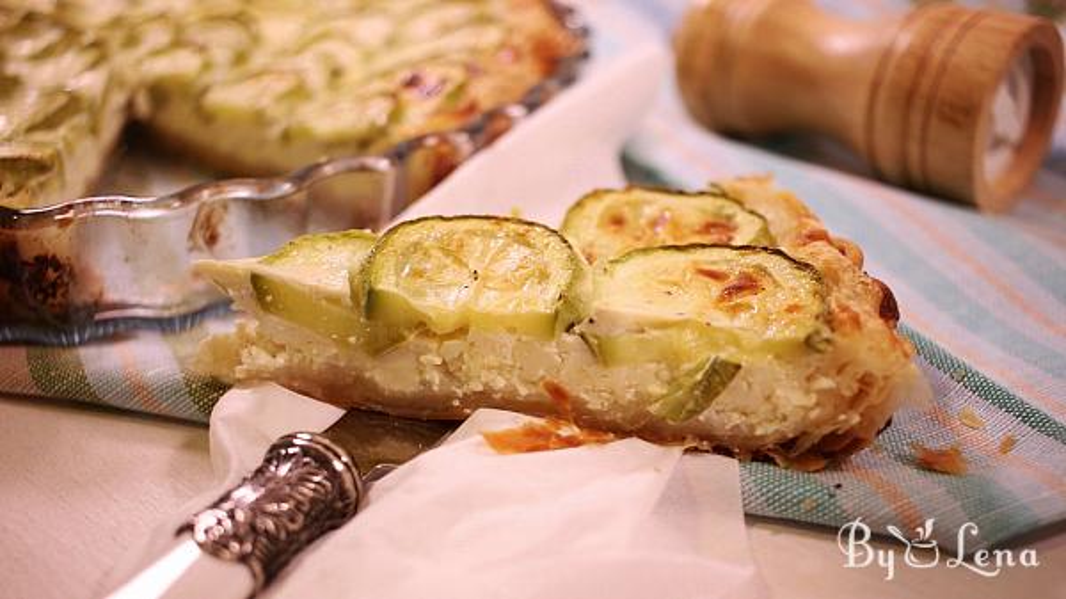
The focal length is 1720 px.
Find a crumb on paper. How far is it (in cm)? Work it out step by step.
Position in the image: (544, 438)
Edges: (485, 439), (612, 434)
Span in pixels = sqrt((612 - 485)**2 + (439 - 434)**2) = 127 px
Real span ~ 2.3 cm
Distance = focal length * real span / span in pixels = 1720 * 2.3 / 127 = 31.1 cm
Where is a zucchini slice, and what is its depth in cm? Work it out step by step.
Position in the image: (704, 304)
Edges: (592, 311), (825, 299)
Span in pixels = sqrt((825 - 592)**2 + (311 - 299)**2) = 233 px
Real span ~ 4.2 cm
Distance = focal length * real span / span in pixels = 1720 * 4.2 / 233 = 31.0 cm
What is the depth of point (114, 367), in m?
0.343
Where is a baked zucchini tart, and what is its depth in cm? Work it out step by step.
Position in the image: (592, 322)
Edges: (198, 269), (906, 343)
Span in pixels = sqrt((906 - 198)**2 + (343 - 269)**2) = 712 px
Real span ~ 13.1 cm
Distance = focal length * real span / span in pixels = 1720 * 13.1 / 712 = 31.6 cm
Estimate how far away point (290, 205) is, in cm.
38.5
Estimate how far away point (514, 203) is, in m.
0.407
